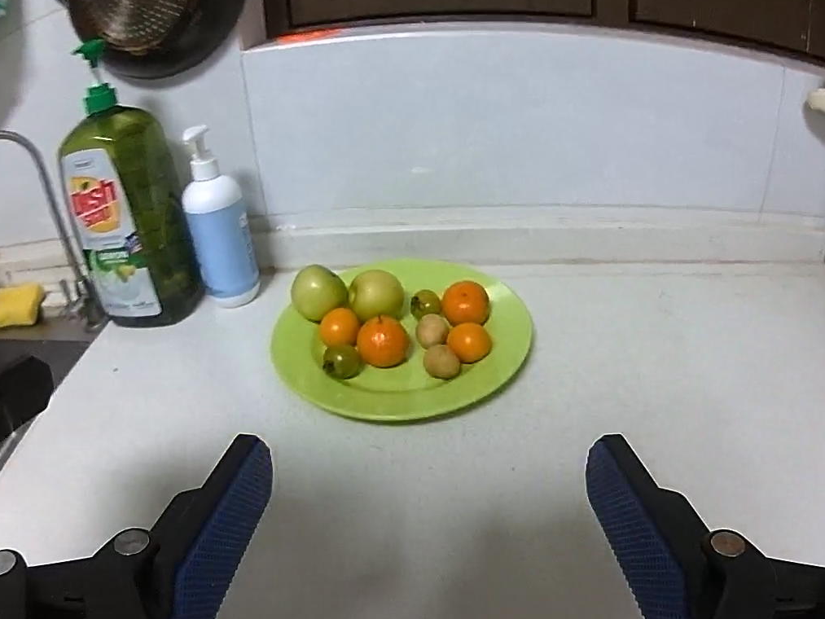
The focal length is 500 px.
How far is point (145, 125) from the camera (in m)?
0.395
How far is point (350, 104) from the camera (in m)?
0.474
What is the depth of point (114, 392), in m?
0.388
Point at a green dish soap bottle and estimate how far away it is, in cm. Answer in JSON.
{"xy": [120, 183], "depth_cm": 38.5}
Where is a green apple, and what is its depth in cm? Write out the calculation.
Location: (320, 290)
Edge pixels: (293, 306), (339, 277)
Size in the image = √((339 - 293)² + (306 - 277)²) = 54 px
Physical size ≈ 4.9 cm
Distance = focal length × physical size / size in the image = 500 × 4.9 / 54 = 45.4 cm
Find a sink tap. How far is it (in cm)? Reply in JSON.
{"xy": [89, 305], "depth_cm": 48.9}
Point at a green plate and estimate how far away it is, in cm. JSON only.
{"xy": [401, 393], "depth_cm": 37.1}
